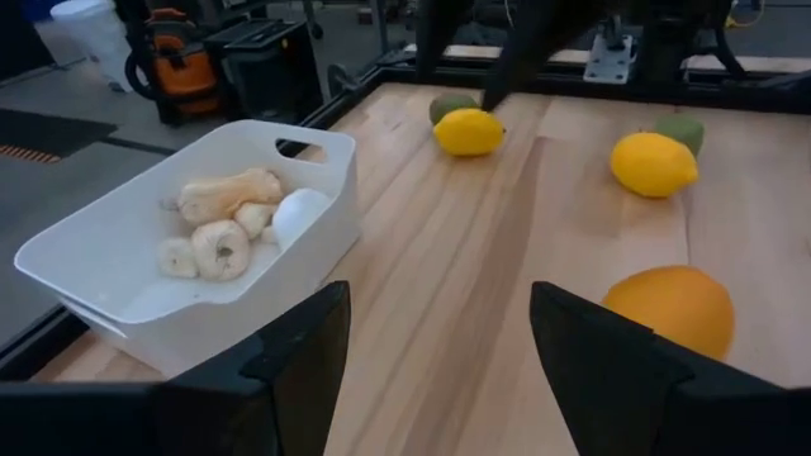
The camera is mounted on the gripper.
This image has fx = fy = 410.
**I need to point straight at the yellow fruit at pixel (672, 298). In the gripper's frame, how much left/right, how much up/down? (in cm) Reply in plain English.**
To center the yellow fruit at pixel (672, 298) on the tool axis, the gripper moves 12.5cm right and 4.8cm down.

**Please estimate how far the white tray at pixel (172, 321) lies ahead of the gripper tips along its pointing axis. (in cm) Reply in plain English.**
The axial distance from the jaws to the white tray at pixel (172, 321) is 7.7cm.

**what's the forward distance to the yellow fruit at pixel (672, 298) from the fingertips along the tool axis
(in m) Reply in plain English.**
The fingertips would draw even with the yellow fruit at pixel (672, 298) after a forward move of 0.089m.

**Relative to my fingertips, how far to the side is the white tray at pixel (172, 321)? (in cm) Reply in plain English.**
The horizontal offset in the image from the tool tip to the white tray at pixel (172, 321) is 12.6cm left.

